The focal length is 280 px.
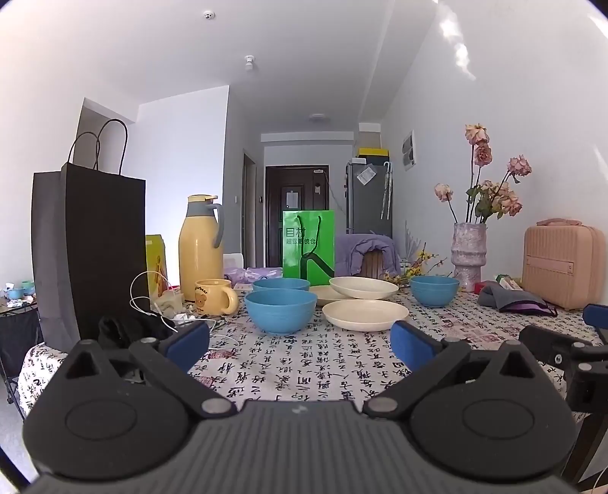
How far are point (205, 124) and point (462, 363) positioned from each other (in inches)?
137.97

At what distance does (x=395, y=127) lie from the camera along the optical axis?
299.0cm

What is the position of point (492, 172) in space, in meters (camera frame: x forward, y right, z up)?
(1.162, 0.971, 0.411)

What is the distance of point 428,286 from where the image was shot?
0.680m

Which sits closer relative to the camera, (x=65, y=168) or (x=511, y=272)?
(x=65, y=168)

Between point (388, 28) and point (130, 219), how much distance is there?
2.342 meters

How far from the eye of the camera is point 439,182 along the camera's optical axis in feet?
6.252

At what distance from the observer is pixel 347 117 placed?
12.850 feet

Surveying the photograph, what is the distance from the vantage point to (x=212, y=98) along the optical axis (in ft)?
9.679

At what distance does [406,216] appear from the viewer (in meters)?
2.818

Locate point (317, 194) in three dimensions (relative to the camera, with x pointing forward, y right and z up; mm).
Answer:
(5175, 300, 1082)

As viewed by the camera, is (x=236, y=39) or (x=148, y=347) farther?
(x=236, y=39)

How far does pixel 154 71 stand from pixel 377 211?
10.293ft

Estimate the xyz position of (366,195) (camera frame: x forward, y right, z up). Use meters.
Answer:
(3.396, 0.804, 0.713)

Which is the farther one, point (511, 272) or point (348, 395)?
point (511, 272)

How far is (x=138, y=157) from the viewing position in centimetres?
306.7

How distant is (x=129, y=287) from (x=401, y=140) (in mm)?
3002

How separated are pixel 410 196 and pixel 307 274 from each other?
6.955 feet

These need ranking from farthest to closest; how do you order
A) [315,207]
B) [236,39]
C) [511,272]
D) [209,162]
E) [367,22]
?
1. [315,207]
2. [209,162]
3. [236,39]
4. [367,22]
5. [511,272]

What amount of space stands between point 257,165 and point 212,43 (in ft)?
9.027

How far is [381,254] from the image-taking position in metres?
1.530

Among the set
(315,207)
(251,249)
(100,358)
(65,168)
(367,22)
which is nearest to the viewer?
(100,358)

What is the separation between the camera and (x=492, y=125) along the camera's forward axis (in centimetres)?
108.1
